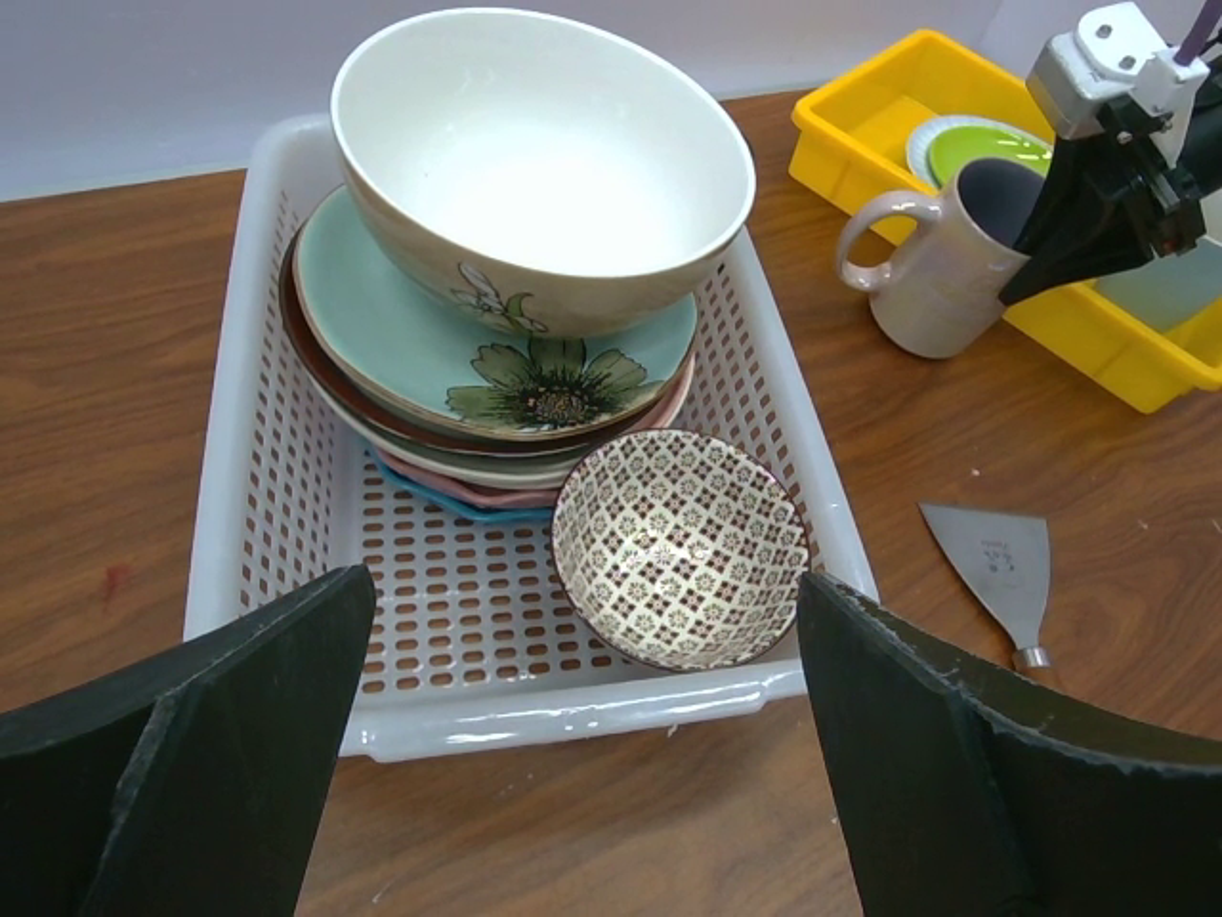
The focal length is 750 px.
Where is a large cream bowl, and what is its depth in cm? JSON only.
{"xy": [537, 167], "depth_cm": 38.4}
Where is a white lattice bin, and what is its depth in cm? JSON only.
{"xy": [482, 660], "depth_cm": 36.8}
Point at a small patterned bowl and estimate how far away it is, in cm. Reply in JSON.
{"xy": [680, 549], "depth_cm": 37.5}
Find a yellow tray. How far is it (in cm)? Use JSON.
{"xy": [850, 104], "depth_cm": 65.0}
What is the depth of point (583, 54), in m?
0.375
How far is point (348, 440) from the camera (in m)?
0.411
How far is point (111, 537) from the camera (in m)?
0.371
